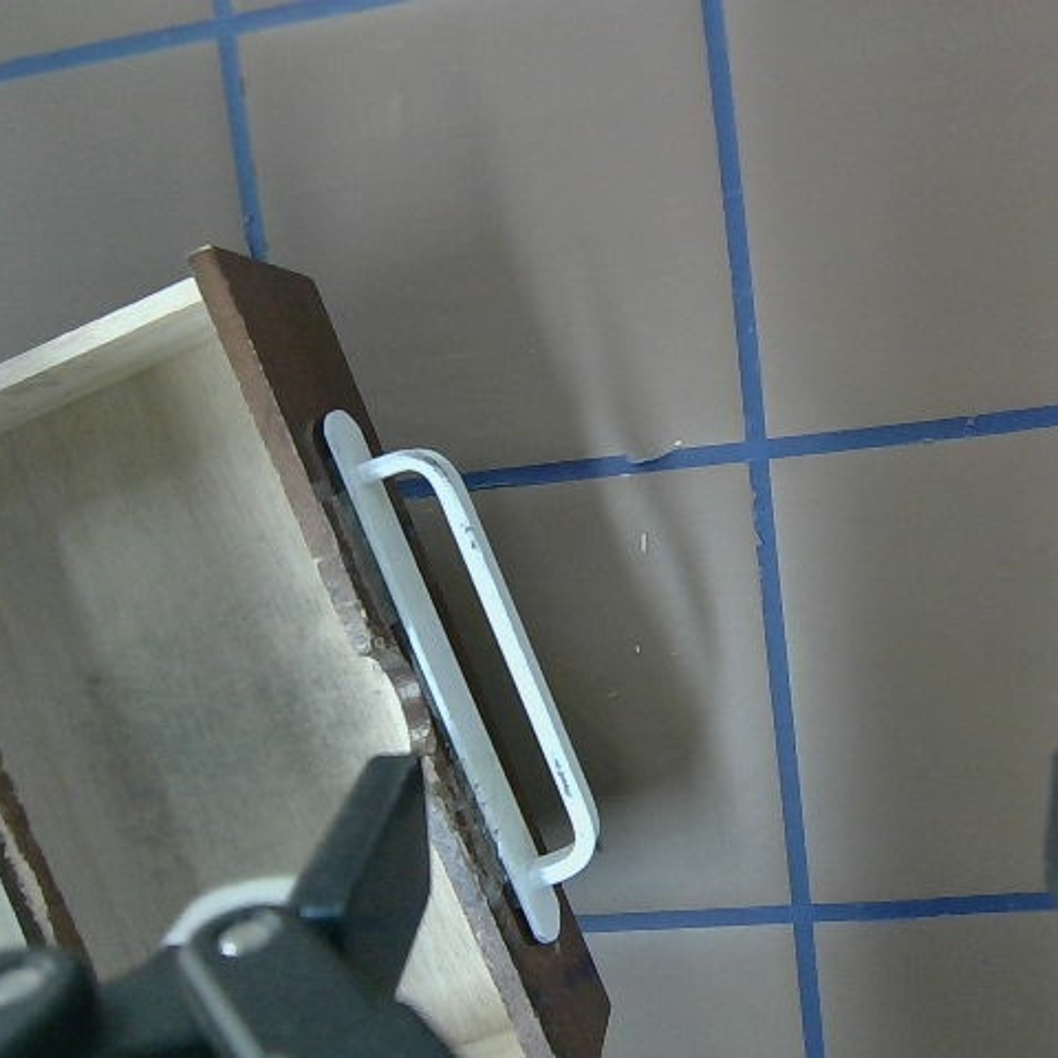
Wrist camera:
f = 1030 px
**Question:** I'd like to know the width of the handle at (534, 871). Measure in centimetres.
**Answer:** ~3.7 cm

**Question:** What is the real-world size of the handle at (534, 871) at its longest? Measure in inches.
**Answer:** ~6.3 in

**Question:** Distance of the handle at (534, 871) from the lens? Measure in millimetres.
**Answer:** ~365 mm

